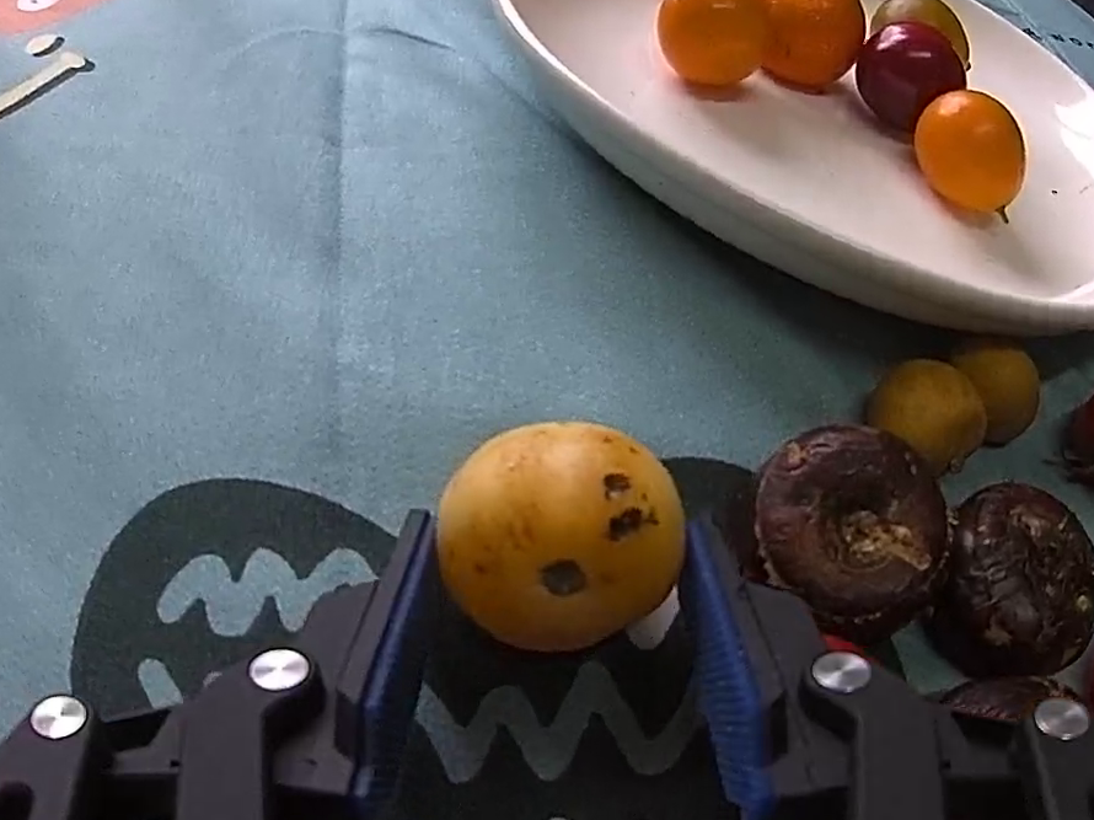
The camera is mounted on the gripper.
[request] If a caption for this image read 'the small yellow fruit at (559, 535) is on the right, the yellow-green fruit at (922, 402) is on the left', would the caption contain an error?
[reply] Yes.
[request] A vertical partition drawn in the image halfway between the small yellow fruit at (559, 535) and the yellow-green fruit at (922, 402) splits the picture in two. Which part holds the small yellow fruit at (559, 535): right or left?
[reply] Left.
